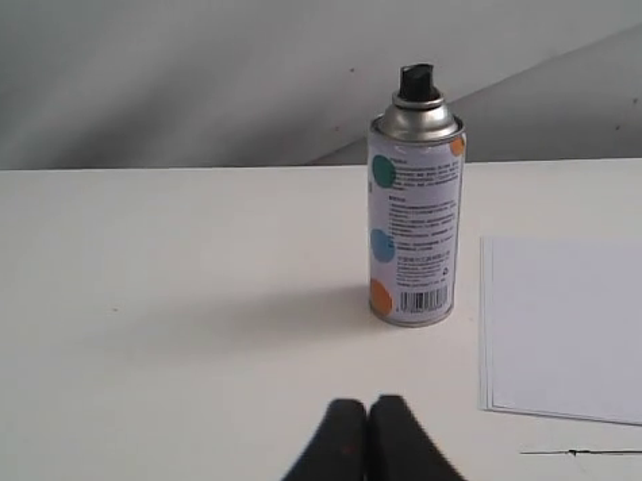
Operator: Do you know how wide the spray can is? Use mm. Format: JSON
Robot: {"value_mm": 58}
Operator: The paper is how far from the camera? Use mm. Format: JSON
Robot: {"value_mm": 442}
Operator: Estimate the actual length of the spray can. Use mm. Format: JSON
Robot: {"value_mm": 170}
